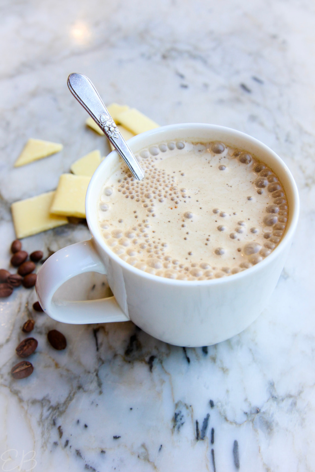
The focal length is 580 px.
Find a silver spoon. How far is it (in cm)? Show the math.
Location: (103, 118)
Edges: (71, 73), (142, 177)
Size in the image = √((142 − 71)² + (177 − 73)²) = 126 px
Physical size ≈ 5.8 cm
Distance from the camera = focal length × physical size ÷ size in the image = 580 × 5.8 ÷ 126 = 26.7 cm
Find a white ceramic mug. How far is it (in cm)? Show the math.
Location: (163, 293)
Edges: (47, 312), (297, 212)
Size in the image = √((297 − 47)² + (312 − 212)²) = 269 px
Physical size ≈ 11.2 cm
Distance from the camera = focal length × physical size ÷ size in the image = 580 × 11.2 ÷ 269 = 24.1 cm
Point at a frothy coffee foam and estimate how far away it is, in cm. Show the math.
Location: (192, 212)
Edges: (99, 214), (286, 207)
Size in the image = √((286 − 99)² + (214 − 207)²) = 187 px
Physical size ≈ 8.4 cm
Distance from the camera = focal length × physical size ÷ size in the image = 580 × 8.4 ÷ 187 = 26.1 cm
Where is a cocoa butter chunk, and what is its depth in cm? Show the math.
Location: (35, 215)
Edges: (13, 221), (64, 216)
Size in the image = √((64 − 13)² + (221 − 216)²) = 51 px
Physical size ≈ 3.0 cm
Distance from the camera = focal length × physical size ÷ size in the image = 580 × 3.0 ÷ 51 = 34.1 cm
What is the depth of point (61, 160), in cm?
38.0
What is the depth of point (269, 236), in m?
0.248
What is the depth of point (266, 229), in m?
0.252
